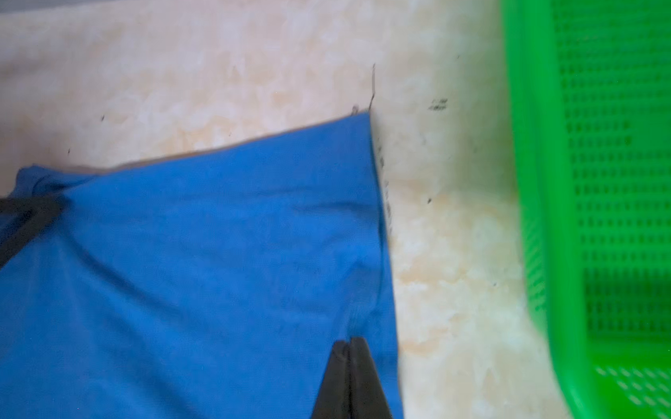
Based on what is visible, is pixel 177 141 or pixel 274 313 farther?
pixel 177 141

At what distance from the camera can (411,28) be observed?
0.798 feet

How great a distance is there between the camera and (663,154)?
0.613 ft

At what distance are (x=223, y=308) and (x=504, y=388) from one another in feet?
0.751

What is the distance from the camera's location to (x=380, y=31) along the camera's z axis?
0.248 meters

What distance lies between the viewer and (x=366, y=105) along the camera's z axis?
241mm

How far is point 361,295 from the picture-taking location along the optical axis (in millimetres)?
219

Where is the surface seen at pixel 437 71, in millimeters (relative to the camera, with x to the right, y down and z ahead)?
(92, -115, 233)

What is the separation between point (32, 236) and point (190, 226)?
0.441ft

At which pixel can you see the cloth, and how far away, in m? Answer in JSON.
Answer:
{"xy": [189, 264], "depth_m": 0.247}

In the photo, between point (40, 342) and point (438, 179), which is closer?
point (438, 179)

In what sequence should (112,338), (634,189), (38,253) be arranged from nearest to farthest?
1. (634,189)
2. (112,338)
3. (38,253)

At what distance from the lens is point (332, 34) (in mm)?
257

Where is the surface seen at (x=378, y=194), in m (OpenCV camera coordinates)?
(0.037, -0.012, 0.228)

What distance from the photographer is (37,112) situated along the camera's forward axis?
0.308m

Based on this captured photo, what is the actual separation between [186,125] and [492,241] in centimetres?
29.7

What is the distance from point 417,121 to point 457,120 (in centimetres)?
3.4

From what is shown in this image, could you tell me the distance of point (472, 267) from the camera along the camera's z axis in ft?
0.679
